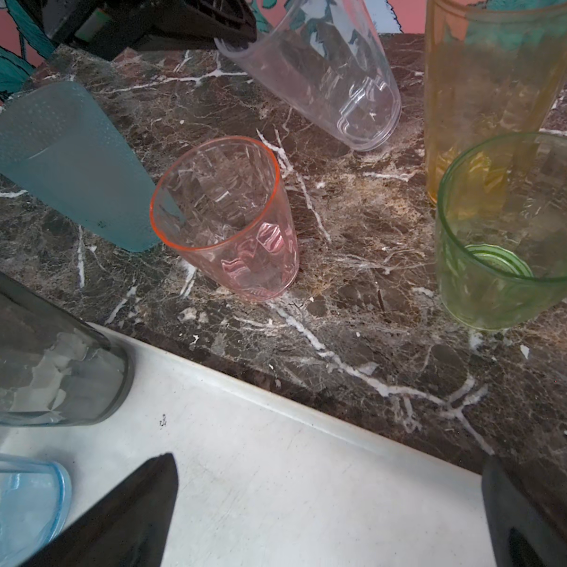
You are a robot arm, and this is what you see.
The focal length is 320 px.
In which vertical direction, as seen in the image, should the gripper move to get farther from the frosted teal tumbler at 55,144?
down

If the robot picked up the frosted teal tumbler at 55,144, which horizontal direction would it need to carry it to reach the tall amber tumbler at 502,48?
right

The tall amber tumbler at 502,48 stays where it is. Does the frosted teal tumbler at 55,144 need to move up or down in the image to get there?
up

